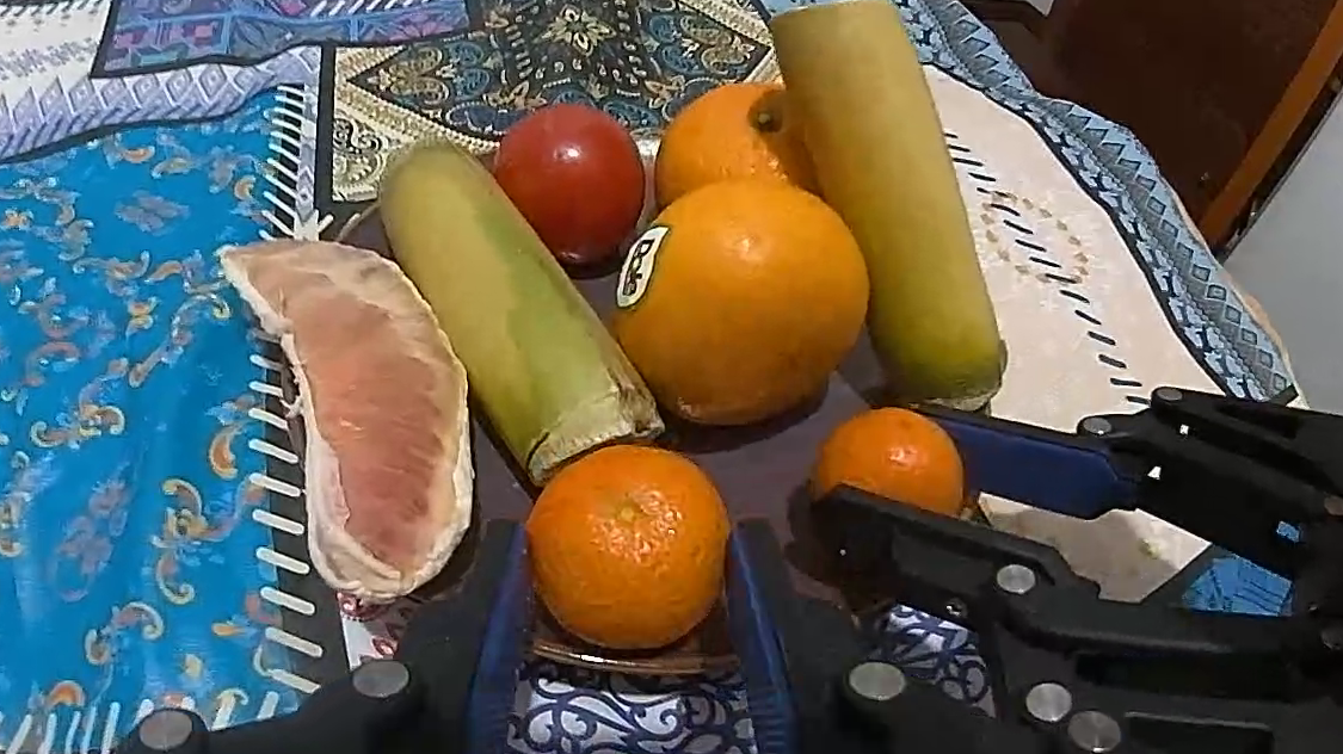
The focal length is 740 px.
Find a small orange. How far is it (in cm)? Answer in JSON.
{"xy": [628, 531], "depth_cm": 11.4}
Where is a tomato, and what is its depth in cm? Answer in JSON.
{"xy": [568, 165], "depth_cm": 20.5}
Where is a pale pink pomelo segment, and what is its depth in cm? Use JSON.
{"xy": [376, 369], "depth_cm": 15.2}
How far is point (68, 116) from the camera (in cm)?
24.4
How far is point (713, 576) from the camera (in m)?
0.119
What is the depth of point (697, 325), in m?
0.156
